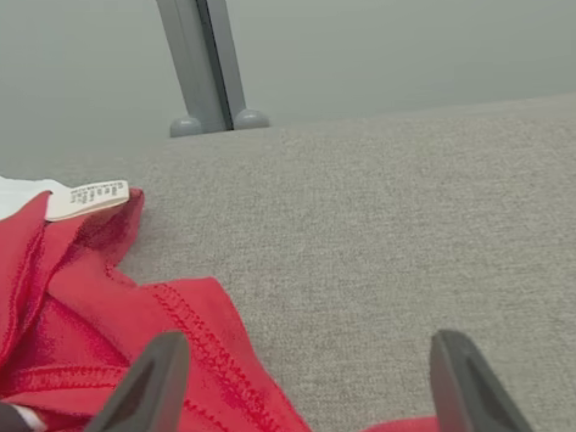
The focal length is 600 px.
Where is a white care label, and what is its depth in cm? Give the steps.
Pixel: (79, 200)
Edge pixels: (47, 206), (127, 190)
Span in pixels = sqrt((127 - 47)**2 + (206 - 190)**2) = 82 px
Physical span ~ 3.0 cm
Distance from the camera = focal length * physical span / span in pixels = 600 * 3.0 / 82 = 22.0 cm
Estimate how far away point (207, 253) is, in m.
0.239
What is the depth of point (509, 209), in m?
0.239
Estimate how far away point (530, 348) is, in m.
0.180
